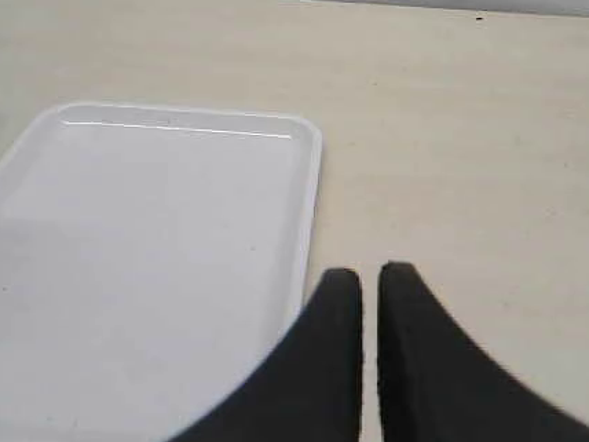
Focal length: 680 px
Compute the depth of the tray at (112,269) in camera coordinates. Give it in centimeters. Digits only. 39.9
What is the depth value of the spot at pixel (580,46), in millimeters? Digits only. 630
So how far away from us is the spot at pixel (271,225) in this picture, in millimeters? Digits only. 428
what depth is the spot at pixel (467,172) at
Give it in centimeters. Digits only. 47.4
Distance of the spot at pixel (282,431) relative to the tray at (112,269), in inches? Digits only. 13.6
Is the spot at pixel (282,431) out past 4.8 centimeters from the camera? yes
